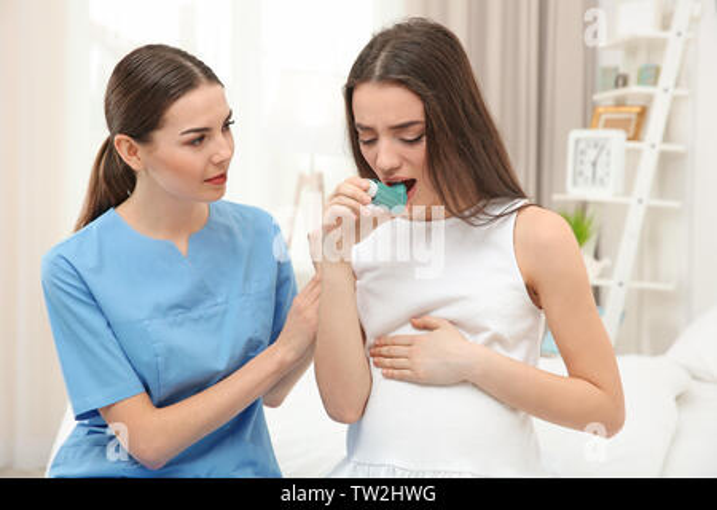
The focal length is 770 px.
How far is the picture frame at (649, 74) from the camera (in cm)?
294.9
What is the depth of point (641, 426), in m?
1.520
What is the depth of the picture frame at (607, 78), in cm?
318.0
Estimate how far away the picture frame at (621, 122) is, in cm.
300.6
